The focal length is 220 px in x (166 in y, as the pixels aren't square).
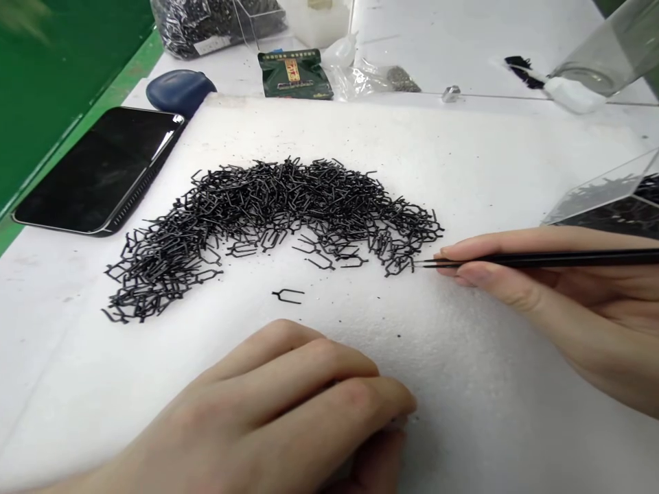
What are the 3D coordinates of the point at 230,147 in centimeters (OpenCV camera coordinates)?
(-8.2, -11.0, 18.3)

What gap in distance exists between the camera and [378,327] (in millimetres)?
128

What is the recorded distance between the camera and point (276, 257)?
144 mm

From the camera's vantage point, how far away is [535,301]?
0.09 meters

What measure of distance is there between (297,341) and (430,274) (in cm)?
9.6

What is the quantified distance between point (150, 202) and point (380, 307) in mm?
188

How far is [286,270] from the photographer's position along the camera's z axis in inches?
5.52

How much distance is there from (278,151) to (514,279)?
196 millimetres

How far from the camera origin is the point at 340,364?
0.09m

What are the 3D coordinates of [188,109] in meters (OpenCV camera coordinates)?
(-0.130, -0.169, 0.204)

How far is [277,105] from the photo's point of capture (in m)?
0.21

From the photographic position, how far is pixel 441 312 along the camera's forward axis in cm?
13.2

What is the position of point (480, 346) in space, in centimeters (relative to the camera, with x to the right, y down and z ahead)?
(8.7, 7.6, 12.5)

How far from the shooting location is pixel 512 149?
189 mm

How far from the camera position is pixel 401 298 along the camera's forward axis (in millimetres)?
135

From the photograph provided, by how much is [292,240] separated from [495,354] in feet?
0.49

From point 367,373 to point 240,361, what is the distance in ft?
0.19

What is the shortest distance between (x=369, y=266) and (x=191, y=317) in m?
0.12
